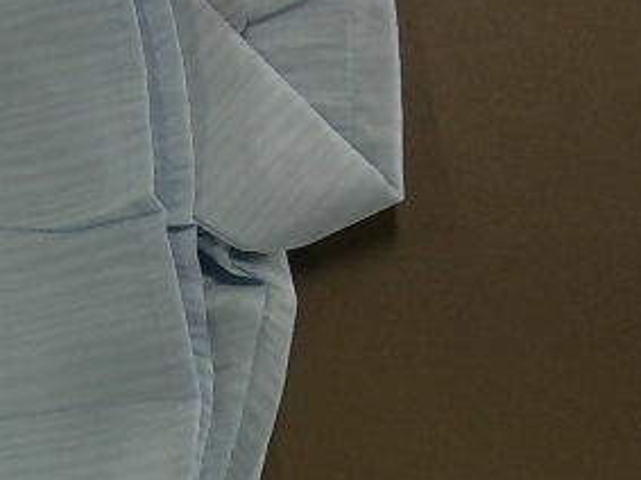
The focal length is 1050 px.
### If I'm looking through this camera, how far away is the spot at pixel 354,349?
A) 303 millimetres
B) 520 millimetres
A

### Distance from the spot at pixel 417,422 to the spot at pixel 578,404?
A) 98 millimetres
B) 43 millimetres
C) 65 millimetres
D) 147 millimetres
B

### What's the distance from my viewpoint to the spot at pixel 87,141?
A) 532 millimetres
B) 184 millimetres
C) 313 millimetres
C

### the depth at the spot at pixel 578,404?
A) 36 millimetres
B) 147 millimetres
C) 72 millimetres
D) 298 millimetres
D

